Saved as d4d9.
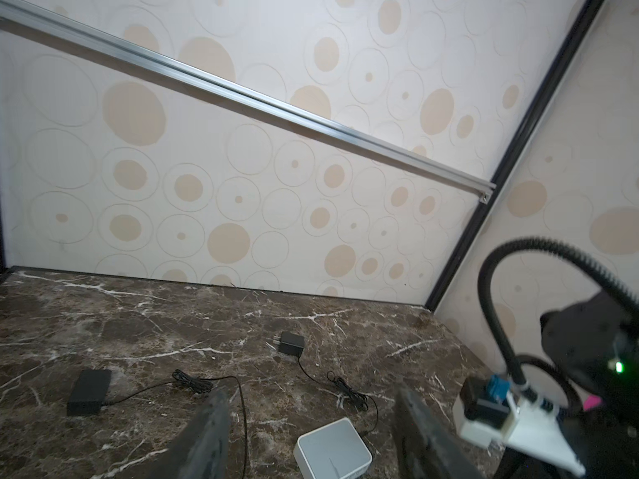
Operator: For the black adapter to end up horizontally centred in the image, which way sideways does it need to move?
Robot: Right
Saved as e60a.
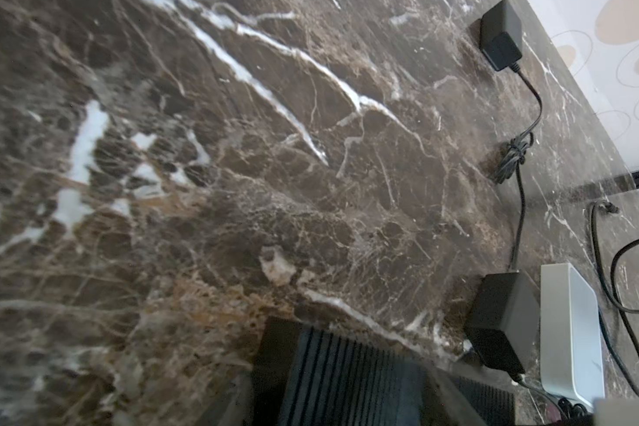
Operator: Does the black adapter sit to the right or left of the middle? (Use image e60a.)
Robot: Right
